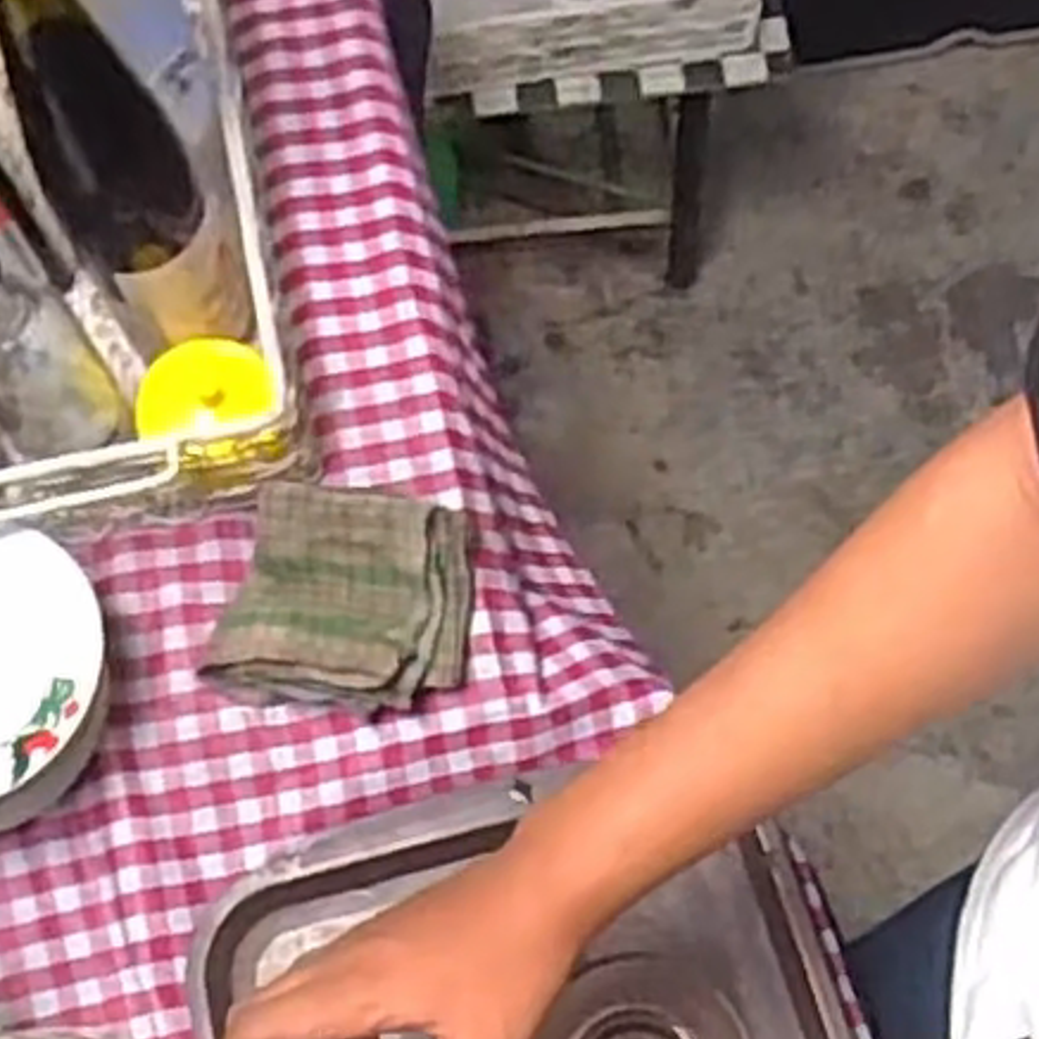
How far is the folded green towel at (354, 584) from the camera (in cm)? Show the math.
Endpoints: (213, 629), (471, 629)
Physical span ~ 13.4 cm
Span in pixels = 471 - 213 = 258 px
Focal length ~ 1460 px
Distance from the camera = focal length * physical span / span in pixels = 1460 * 13.4 / 258 = 75.8 cm
